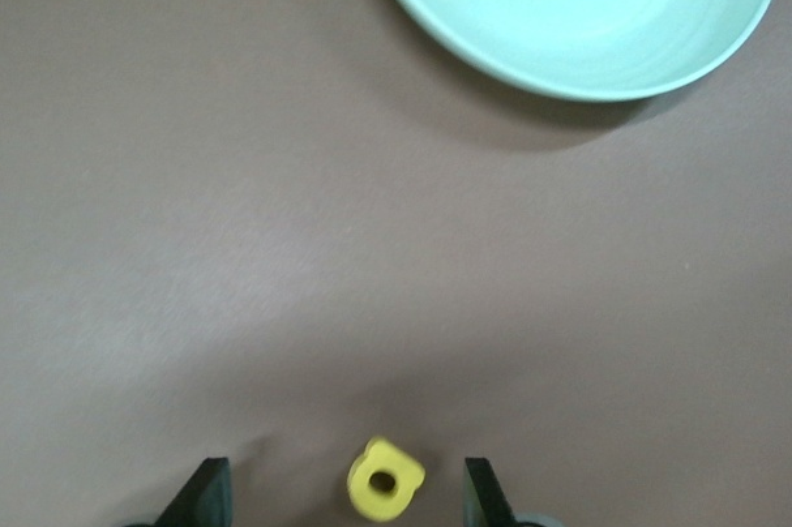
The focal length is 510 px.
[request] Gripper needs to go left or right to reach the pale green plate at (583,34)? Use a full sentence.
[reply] The lateral correction needed for the pale green plate at (583,34) is to the right.
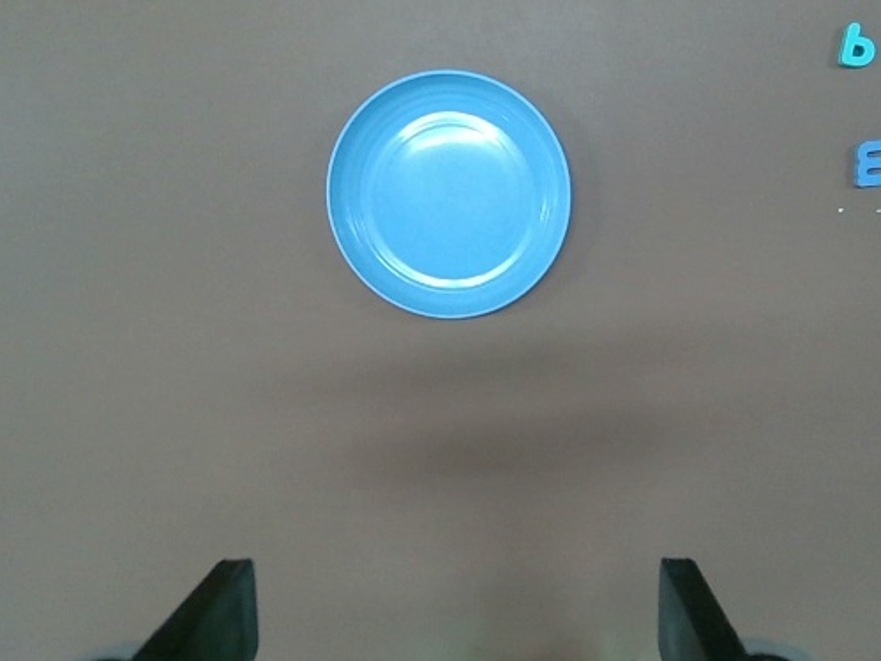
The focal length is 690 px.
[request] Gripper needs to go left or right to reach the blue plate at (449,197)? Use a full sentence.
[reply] The lateral correction needed for the blue plate is to the left.
